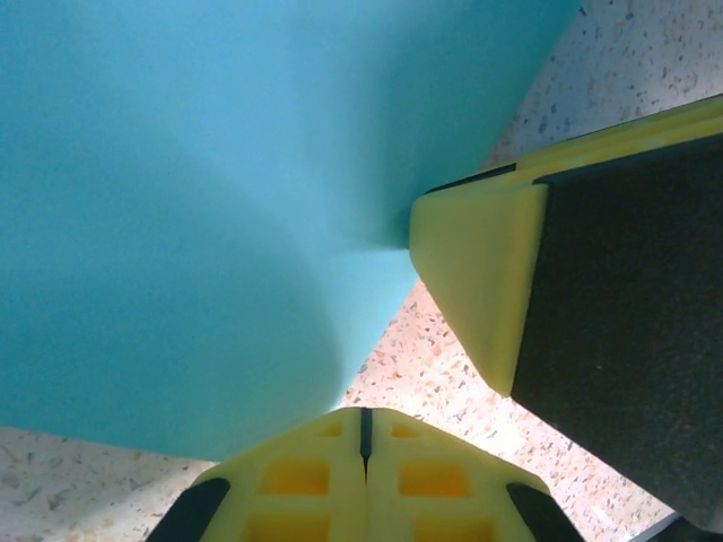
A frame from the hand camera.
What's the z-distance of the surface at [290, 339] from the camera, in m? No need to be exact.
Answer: 0.10
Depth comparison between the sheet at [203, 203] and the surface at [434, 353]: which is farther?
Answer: surface at [434, 353]
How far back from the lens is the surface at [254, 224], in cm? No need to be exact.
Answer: 9
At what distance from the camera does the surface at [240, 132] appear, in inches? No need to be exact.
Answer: 3
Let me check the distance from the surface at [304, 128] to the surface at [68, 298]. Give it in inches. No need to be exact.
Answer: 2
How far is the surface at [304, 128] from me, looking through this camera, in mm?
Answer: 86
